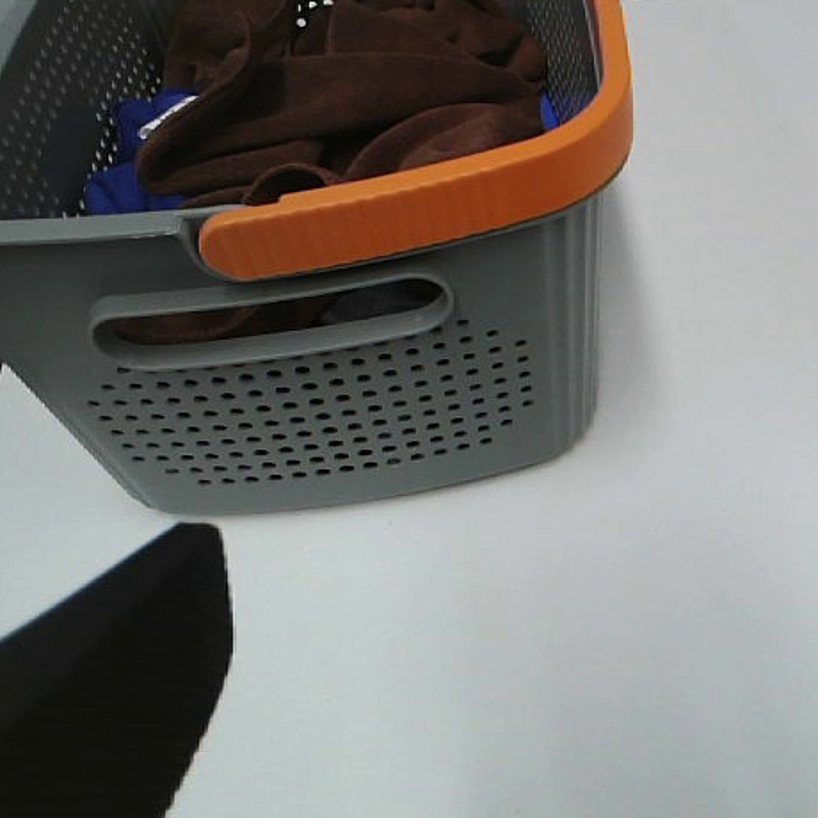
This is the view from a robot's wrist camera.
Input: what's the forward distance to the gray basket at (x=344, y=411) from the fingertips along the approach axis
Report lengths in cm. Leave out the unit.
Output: 22.0
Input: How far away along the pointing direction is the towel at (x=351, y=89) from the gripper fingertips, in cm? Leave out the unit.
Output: 34.3
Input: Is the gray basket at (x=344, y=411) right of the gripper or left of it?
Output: left
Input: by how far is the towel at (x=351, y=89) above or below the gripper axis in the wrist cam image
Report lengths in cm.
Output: up 4.0
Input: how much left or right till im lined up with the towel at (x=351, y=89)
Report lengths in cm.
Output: left 8.3
